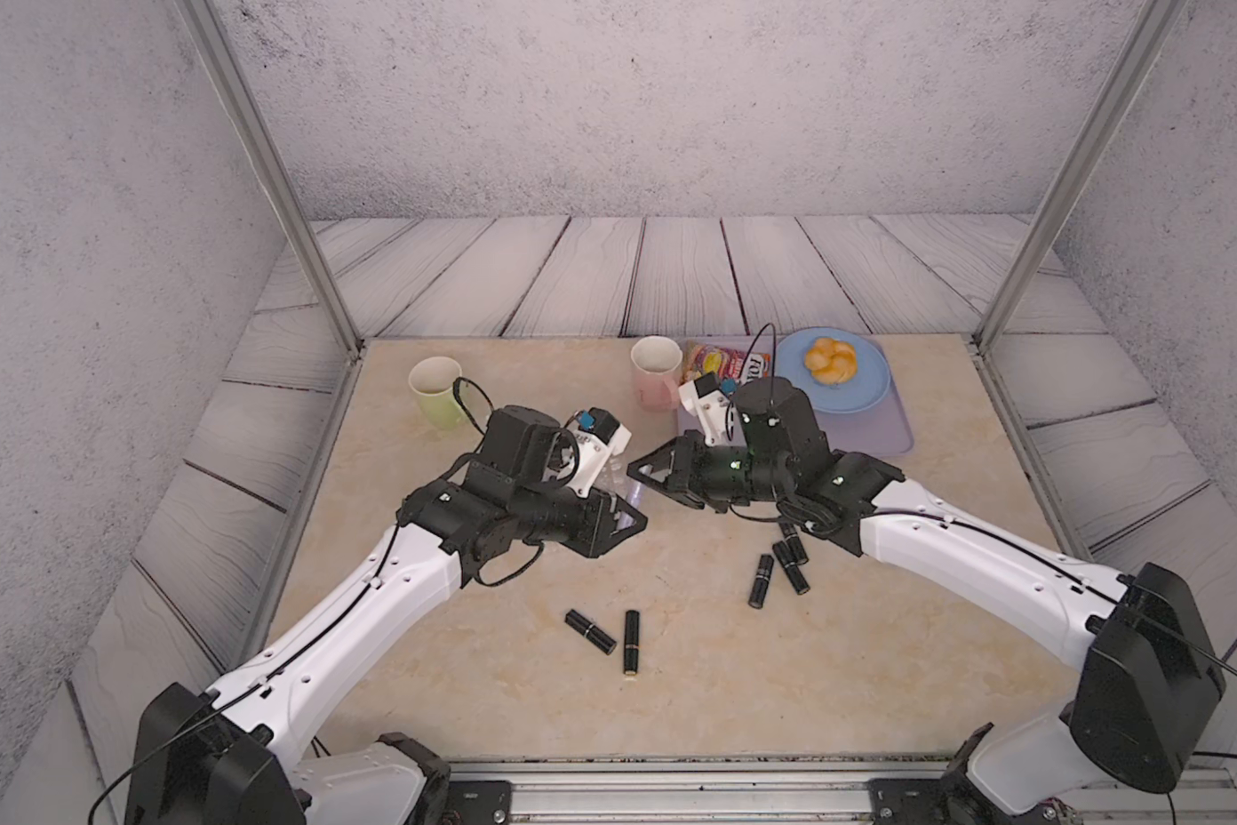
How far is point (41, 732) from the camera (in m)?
0.619
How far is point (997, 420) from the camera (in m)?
1.119
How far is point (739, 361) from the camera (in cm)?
115.2
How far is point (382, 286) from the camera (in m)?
1.184
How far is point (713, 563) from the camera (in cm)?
95.1
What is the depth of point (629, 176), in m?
1.024
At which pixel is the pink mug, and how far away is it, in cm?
(654, 360), 107.2 cm
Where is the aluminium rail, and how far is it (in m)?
(609, 812), 0.761 m
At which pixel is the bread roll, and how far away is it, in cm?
(831, 362), 115.0 cm
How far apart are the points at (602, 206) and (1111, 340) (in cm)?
76.9
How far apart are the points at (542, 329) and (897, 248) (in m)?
0.641
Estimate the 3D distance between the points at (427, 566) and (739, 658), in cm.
50.5
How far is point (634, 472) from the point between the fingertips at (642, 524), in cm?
6.4
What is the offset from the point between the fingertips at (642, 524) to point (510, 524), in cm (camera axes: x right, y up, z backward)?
-11.9, 3.3, 16.5
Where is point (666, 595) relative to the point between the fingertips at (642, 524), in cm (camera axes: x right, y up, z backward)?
3.5, -12.9, -16.3
